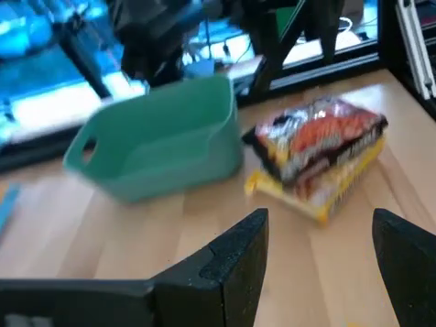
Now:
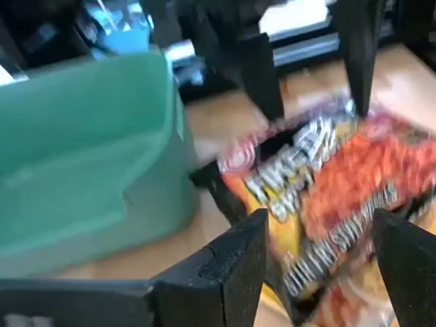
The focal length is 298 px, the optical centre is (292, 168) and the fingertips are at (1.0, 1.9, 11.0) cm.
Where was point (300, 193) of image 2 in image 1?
[290, 139]
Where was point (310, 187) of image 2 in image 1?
[295, 136]
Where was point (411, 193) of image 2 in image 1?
[347, 138]
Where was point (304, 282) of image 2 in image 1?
[288, 175]
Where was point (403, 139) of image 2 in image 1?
[346, 113]
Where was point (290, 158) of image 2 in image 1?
[290, 124]
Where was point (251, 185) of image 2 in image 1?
[271, 139]
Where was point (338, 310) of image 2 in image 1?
[306, 190]
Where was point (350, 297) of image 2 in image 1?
[313, 183]
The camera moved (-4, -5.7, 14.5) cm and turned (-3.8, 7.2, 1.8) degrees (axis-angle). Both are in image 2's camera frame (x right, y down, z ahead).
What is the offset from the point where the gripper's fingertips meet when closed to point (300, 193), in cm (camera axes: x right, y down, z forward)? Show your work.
In image 1: (290, 139)
Lens distortion: small
With the camera's turn undone = (290, 139) rotated by (3.8, -7.2, -1.8) degrees = (251, 119)
Disparity in y = 119 - 193 = -74 px
Pixels from centre = 119 - 168 = -49 px
Depth = (focal length * move down - pixels from centre * move ahead) / disparity = (298 * (-5.7) - (-49) * 14.5) / (-74) = (-1698.6 - (-710.5)) / (-74) = -988.1 / (-74) = 13.4 cm
Right of the camera = (x - centre x) * depth / focal length = (300 - 292) * 13.4 / 298 = 0.4 cm
Down from the camera = (y - centre y) * depth / focal length = (193 - 168) * 13.4 / 298 = 1.1 cm
From the fingertips = (right, down, depth) - fingertips = (0.4, 1.1, 13.4) - (1.0, 1.9, 11.0) = (-0.6, -0.8, 2.4) cm
Between the fingers? no
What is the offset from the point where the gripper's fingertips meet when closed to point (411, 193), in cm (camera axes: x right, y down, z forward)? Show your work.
In image 1: (347, 138)
Lens distortion: small
With the camera's turn undone = (347, 138) rotated by (3.8, -7.2, -1.8) degrees = (308, 117)
Disparity in x = 308 - 411 = -103 px
Pixels from centre = 308 - 292 = 16 px
Depth = (focal length * move right - pixels from centre * move ahead) / disparity = (298 * (-4) - 16 * 14.5) / (-103) = (-1192 - 232) / (-103) = -1424 / (-103) = 13.8 cm
Right of the camera = (x - centre x) * depth / focal length = (411 - 292) * 13.8 / 298 = 5.5 cm
Down from the camera = (y - centre y) * depth / focal length = (193 - 168) * 13.8 / 298 = 1.2 cm
From the fingertips = (right, down, depth) - fingertips = (5.5, 1.2, 13.8) - (1.0, 1.9, 11.0) = (4.5, -0.7, 2.8) cm
Between the fingers? no
